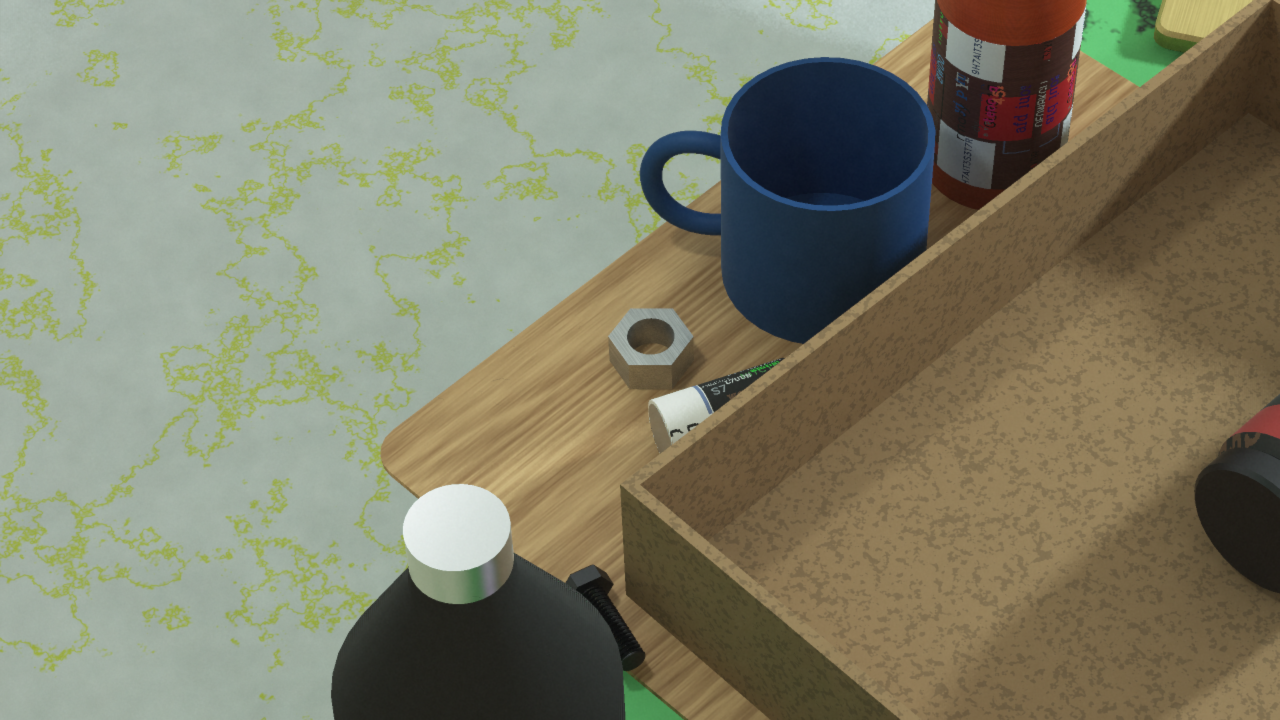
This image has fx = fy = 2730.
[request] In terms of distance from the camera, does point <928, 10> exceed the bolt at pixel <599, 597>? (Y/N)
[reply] Y
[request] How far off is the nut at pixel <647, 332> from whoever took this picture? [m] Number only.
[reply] 1.20
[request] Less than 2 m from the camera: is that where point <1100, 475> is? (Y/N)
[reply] Y
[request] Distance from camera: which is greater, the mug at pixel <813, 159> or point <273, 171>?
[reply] point <273, 171>
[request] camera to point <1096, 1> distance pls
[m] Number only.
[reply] 1.34
